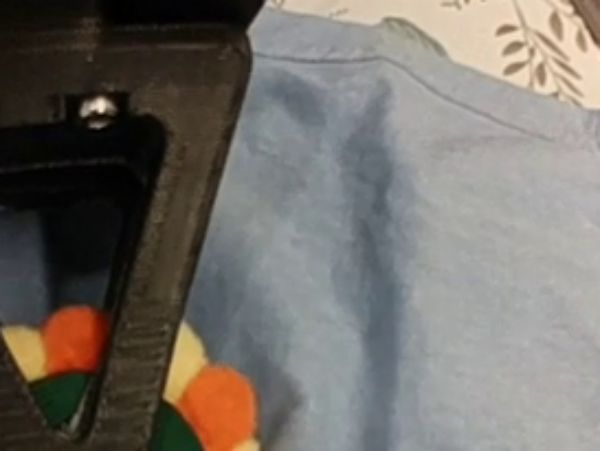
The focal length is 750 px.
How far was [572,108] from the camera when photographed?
20.0 centimetres

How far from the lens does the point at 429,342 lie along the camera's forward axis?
0.494 ft

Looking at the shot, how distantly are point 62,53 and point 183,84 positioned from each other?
0.018 m

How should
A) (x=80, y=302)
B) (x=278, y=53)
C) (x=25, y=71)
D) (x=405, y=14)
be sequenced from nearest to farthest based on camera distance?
1. (x=25, y=71)
2. (x=80, y=302)
3. (x=278, y=53)
4. (x=405, y=14)

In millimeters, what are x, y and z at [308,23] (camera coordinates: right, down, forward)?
(3, -56, 205)

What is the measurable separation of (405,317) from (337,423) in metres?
0.028

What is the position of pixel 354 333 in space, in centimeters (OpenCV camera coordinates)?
(1.1, 2.1, 14.9)

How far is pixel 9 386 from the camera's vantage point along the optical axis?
9.9 cm

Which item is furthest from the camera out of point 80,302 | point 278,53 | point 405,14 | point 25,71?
point 405,14

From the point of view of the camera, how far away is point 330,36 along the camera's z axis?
0.201 meters

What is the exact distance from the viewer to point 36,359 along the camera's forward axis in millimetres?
108

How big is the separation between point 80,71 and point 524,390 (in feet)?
0.349

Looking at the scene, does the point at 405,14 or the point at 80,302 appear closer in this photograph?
the point at 80,302

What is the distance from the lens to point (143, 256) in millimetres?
107

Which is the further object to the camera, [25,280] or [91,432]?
[25,280]

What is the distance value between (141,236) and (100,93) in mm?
22

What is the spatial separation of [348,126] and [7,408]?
109 millimetres

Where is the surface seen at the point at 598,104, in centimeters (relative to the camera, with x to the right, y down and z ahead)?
(8.8, -3.7, 20.7)

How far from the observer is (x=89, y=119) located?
0.105 metres

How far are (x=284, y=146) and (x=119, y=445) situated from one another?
0.290 ft

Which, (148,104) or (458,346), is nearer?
(148,104)

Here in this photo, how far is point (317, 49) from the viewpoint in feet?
0.646

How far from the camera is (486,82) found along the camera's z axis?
200 millimetres
